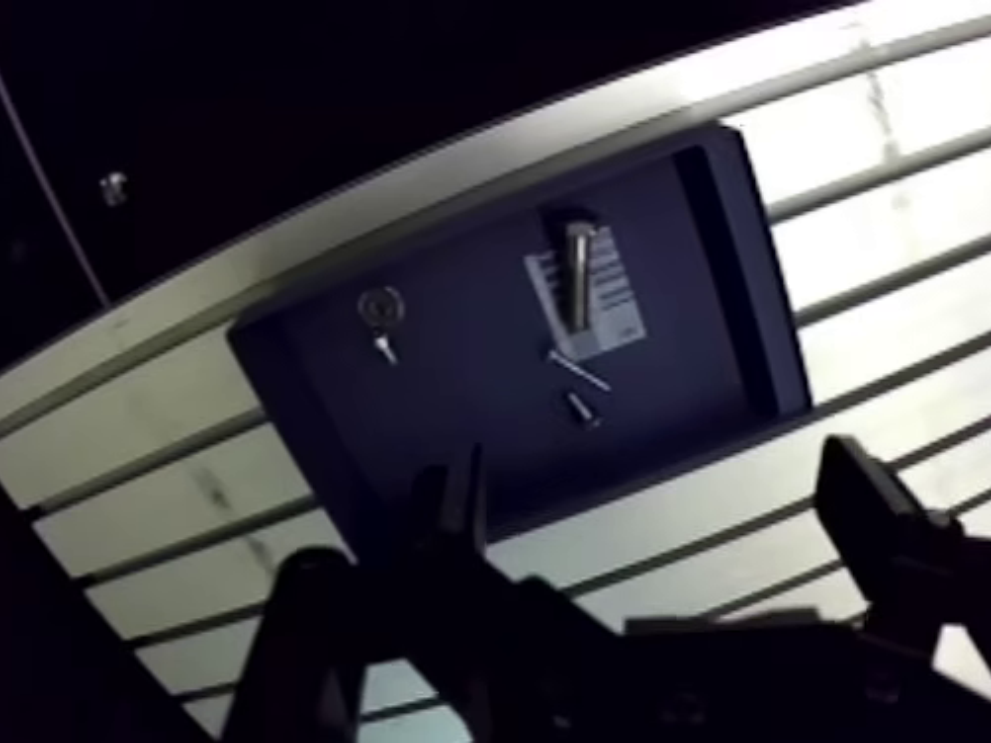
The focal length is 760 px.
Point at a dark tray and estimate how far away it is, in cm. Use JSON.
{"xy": [376, 419], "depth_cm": 32.4}
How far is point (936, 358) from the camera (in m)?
0.34
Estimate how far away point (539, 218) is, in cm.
29.0
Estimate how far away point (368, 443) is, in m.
0.33
